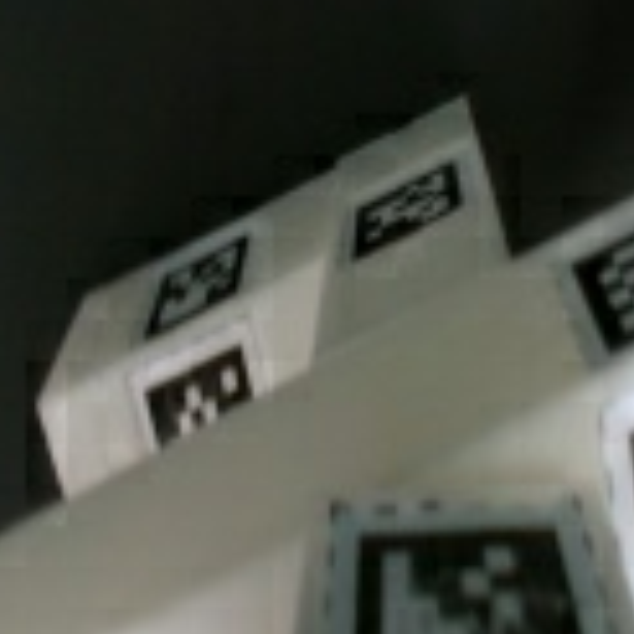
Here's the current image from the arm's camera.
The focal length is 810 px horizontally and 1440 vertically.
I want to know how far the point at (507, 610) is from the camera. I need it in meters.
0.069 m
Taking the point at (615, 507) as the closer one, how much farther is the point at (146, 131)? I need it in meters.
0.101 m
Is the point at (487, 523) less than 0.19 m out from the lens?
Yes
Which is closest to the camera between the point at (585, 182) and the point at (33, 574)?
The point at (33, 574)
